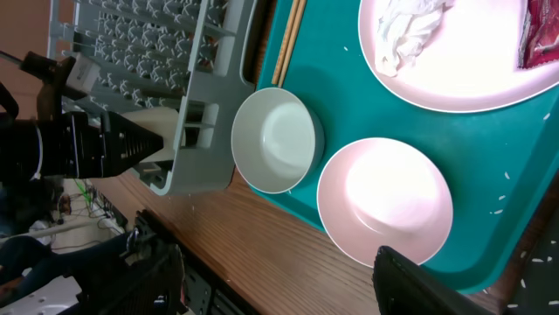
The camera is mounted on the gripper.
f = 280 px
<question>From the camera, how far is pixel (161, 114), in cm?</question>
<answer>34.5 centimeters</answer>
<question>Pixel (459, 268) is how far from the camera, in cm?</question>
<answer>26.1 centimeters</answer>
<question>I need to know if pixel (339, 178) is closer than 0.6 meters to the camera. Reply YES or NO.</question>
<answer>YES</answer>
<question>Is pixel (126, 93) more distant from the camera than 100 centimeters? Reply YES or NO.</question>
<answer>NO</answer>
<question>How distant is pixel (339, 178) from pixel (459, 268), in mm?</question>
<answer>138 millimeters</answer>
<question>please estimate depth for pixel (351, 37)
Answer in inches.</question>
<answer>12.3 inches</answer>
